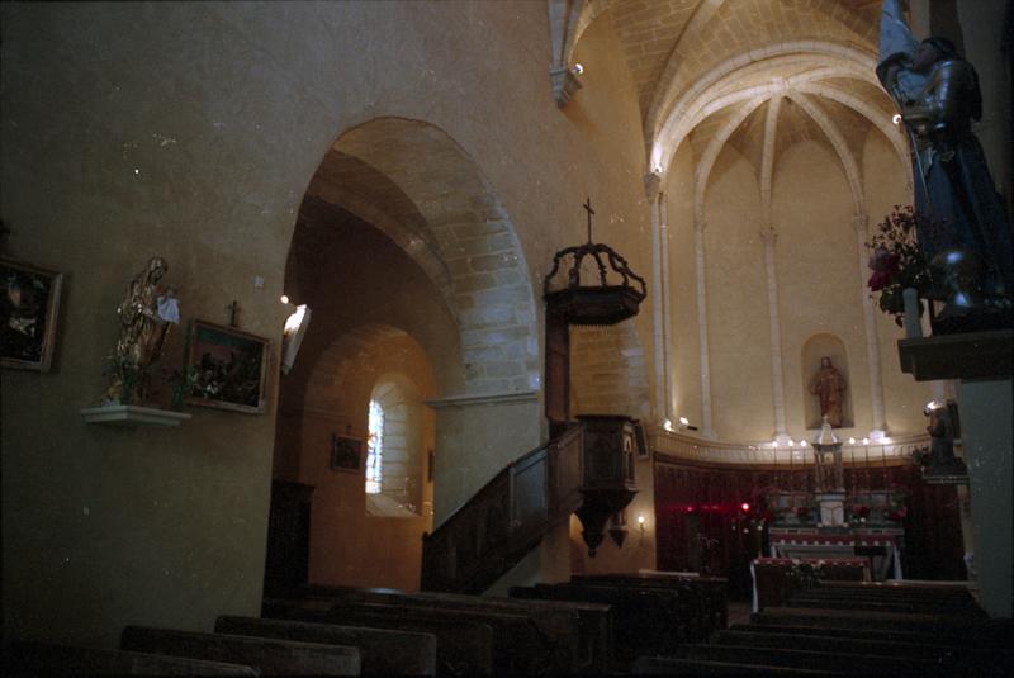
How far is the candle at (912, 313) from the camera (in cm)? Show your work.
Opposite edges: (912, 288), (912, 338)
Actual size ≈ 27.4 cm
Size in the image = 338 - 288 = 50 px
Focal length ≈ 830 px
Depth = focal length × actual size / size in the image = 830 × 27.4 / 50 = 454.8 cm
